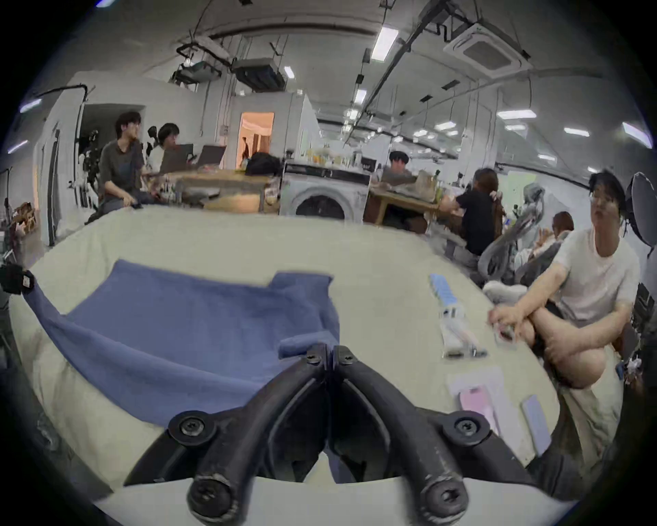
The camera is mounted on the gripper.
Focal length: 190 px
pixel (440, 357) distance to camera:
276 millimeters
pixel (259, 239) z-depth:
531 millimeters
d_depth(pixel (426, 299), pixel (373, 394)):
342 millimeters
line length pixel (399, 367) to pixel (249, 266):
360 millimeters
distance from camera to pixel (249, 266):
416 millimeters
